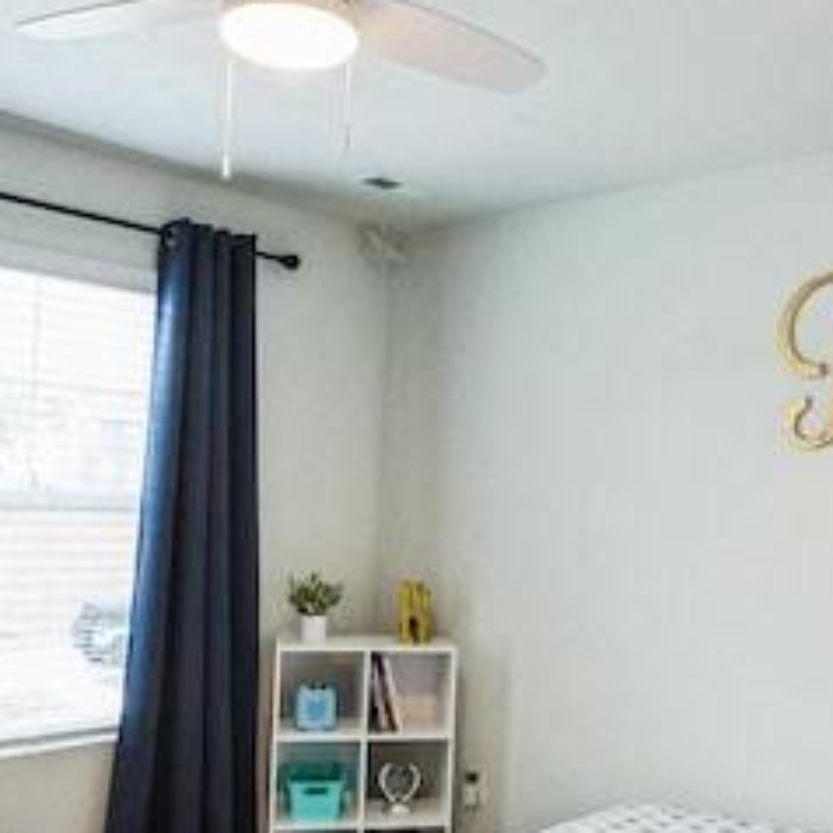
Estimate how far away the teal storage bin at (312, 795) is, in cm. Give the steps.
Opposite edges: (278, 785), (347, 785)
Real span: about 23.0 cm
Span in the image = 347 - 278 = 69 px
Focal length: about 1050 px
Distance from the camera = focal length * real span / span in the image = 1050 * 23.0 / 69 = 350.0 cm
